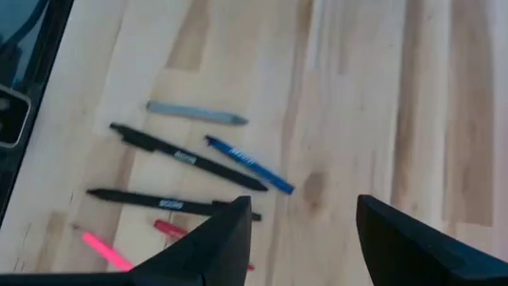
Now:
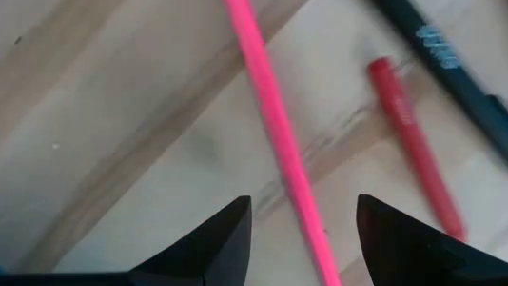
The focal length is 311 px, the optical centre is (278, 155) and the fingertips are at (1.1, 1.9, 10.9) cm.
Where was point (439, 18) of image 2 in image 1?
[168, 192]
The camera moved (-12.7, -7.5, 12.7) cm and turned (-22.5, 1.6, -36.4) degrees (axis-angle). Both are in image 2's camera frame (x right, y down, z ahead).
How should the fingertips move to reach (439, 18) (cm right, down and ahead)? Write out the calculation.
Same point in image 1: (168, 192)
Lens distortion: small
Corrected for the turn = (168, 192) rotated by (22.5, -1.6, 36.4) degrees = (189, -8)
Parallax in x = 189 - 439 = -250 px
Pixels from centre = 189 - 278 = -89 px
Depth = (focal length * move right - pixels from centre * move ahead) / parallax = (311 * (-12.7) - (-89) * 12.7) / (-250) = (-3949.7 - (-1130.3)) / (-250) = -2819.4 / (-250) = 11.3 cm
Right of the camera = (x - centre x) * depth / focal length = (439 - 278) * 11.3 / 311 = 5.8 cm
Down from the camera = (y - centre y) * depth / focal length = (18 - 155) * 11.3 / 311 = -5.0 cm
Offset = (right, down, depth) - fingertips = (5.8, -5.0, 11.3) - (1.1, 1.9, 10.9) = (4.7, -6.9, 0.4) cm
Is that point where the fingertips would close? no
